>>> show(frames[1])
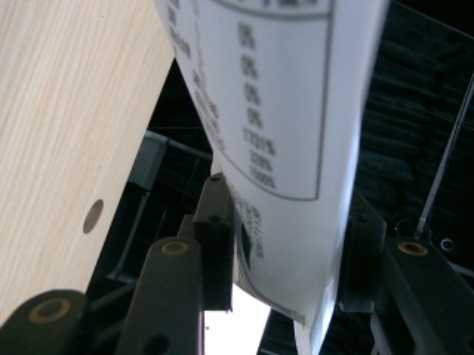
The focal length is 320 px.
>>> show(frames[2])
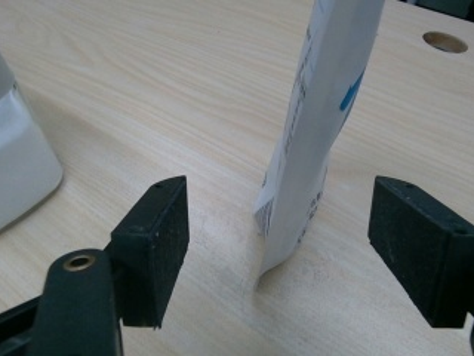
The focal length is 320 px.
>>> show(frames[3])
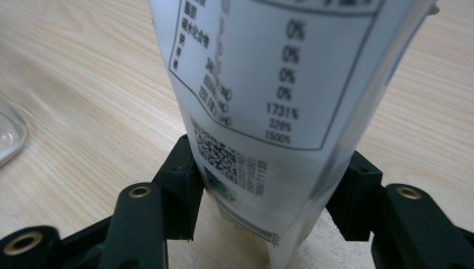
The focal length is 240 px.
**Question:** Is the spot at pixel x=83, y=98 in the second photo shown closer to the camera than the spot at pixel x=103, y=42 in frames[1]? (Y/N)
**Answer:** Y

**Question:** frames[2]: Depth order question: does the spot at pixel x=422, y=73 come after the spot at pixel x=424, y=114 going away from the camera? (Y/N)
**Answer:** Y

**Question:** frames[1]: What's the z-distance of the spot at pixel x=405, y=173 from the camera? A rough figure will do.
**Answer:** 222 centimetres

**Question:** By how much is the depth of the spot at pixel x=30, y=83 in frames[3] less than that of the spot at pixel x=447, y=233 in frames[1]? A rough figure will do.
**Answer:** 205 centimetres

